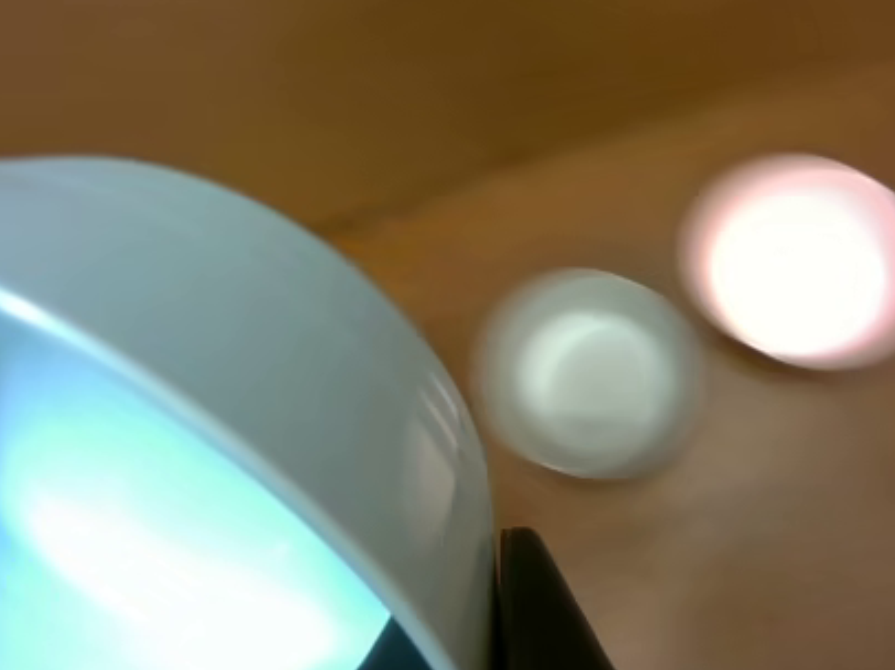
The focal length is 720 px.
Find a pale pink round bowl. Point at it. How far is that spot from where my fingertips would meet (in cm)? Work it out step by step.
Where the fingertips would meet: pixel (479, 570), depth ≈ 9.5 cm
Pale pink round bowl: pixel (807, 247), depth ≈ 44.3 cm
Ahead = object depth - fingertip depth = 44.3 - 9.5 = 34.8 cm
Right of the fingertips ≈ 20.4 cm
Down from the fingertips ≈ -7.2 cm
Total distance = sqrt(ahead^2 + right^2 + down^2) = sqrt(34.8^2 + 20.4^2 + (-7.2)^2) = 41.0 cm
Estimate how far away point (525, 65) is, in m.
0.428
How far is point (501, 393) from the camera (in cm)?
47.4
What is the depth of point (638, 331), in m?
0.461
